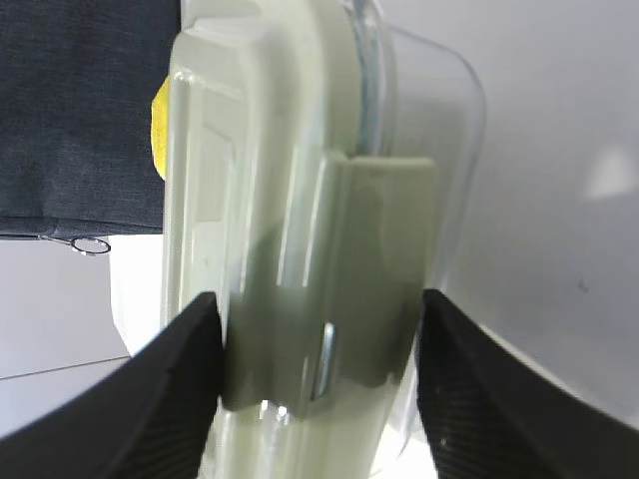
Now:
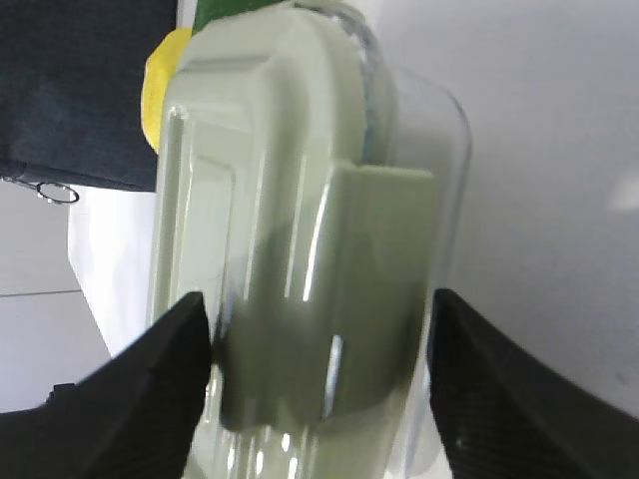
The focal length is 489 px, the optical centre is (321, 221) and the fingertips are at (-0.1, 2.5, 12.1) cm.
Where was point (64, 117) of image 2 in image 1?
[88, 170]
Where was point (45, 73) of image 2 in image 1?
[68, 132]
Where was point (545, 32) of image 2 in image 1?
out of view
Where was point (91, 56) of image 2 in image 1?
[107, 112]
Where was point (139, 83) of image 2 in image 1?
[149, 127]
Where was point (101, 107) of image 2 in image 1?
[120, 157]
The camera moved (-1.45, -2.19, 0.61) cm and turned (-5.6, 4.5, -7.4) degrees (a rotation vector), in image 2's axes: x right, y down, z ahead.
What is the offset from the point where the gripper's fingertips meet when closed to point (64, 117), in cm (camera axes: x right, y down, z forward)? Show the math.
In image 1: (88, 170)
Lens distortion: small
Without the rotation = (88, 170) rotated by (5.6, -4.5, 7.4) degrees = (46, 84)
Parallax in y = 84 - 117 = -33 px
Pixels from centre = 84 - 221 = -137 px
Depth = (focal length × move down - pixels from centre × move ahead) / parallax = (489 × (-2.19) - (-137) × 0.61) / (-33) = (-1070.91 - (-83.57)) / (-33) = -987.34 / (-33) = 29.9 cm
Right of the camera = (x - centre x) × depth / focal length = (64 - 321) × 29.9 / 489 = -15.7 cm
Down from the camera = (y - centre y) × depth / focal length = (117 - 221) × 29.9 / 489 = -6.4 cm
Offset = (right, down, depth) - fingertips = (-15.7, -6.4, 29.9) - (-0.1, 2.5, 12.1) = (-15.6, -8.9, 17.8) cm
Between the fingers? no
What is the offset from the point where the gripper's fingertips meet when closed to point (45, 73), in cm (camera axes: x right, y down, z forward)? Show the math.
In image 1: (68, 132)
Lens distortion: small
Without the rotation = (68, 132) rotated by (5.6, -4.5, 7.4) degrees = (27, 39)
Parallax in y = 39 - 73 = -34 px
Pixels from centre = 39 - 221 = -182 px
Depth = (focal length × move down - pixels from centre × move ahead) / parallax = (489 × (-2.19) - (-182) × 0.61) / (-34) = (-1070.91 - (-111.02)) / (-34) = -959.89 / (-34) = 28.2 cm
Right of the camera ≈ -15.7 cm
Down from the camera ≈ -8.5 cm
Offset = (right, down, depth) - fingertips = (-15.7, -8.5, 28.2) - (-0.1, 2.5, 12.1) = (-15.6, -11.0, 16.1) cm
Between the fingers? no
